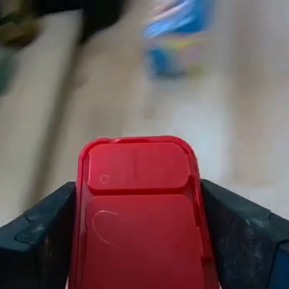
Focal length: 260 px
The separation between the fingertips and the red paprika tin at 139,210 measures 0.023 m.
